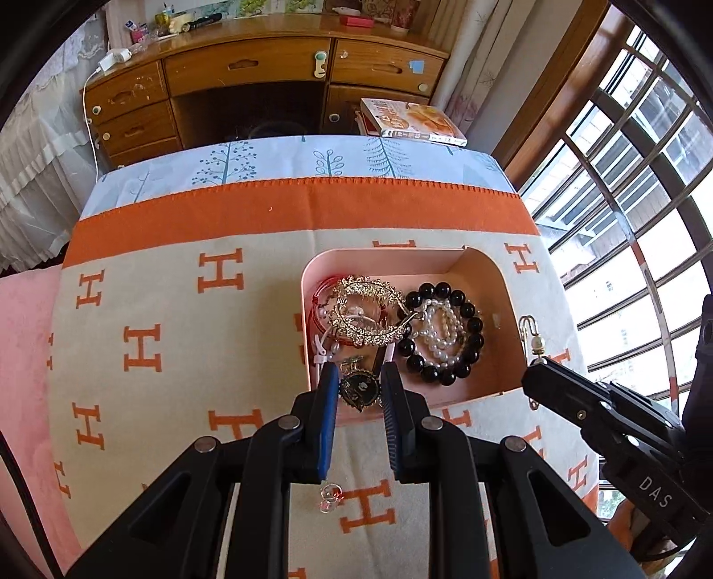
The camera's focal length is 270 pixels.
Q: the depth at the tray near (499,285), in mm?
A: 226 mm
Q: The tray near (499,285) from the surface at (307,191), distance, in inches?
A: 9 in
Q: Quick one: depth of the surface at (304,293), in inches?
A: 8 in
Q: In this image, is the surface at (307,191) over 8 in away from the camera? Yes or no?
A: yes
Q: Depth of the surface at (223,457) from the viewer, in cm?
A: 6 cm
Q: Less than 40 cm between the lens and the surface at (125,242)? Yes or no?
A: yes
